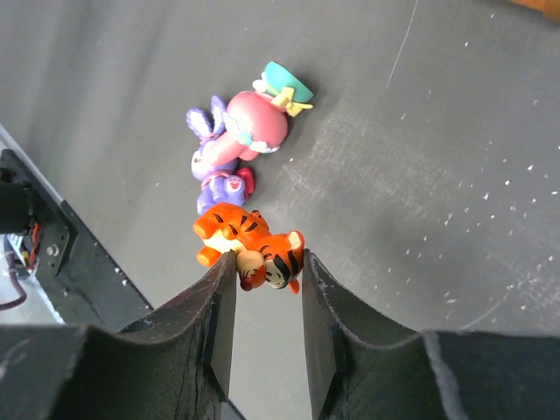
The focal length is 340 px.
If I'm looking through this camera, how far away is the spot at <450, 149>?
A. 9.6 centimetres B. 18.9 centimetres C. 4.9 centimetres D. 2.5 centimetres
B
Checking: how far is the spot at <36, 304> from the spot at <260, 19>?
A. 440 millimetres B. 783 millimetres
A
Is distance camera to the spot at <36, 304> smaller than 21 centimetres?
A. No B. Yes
A
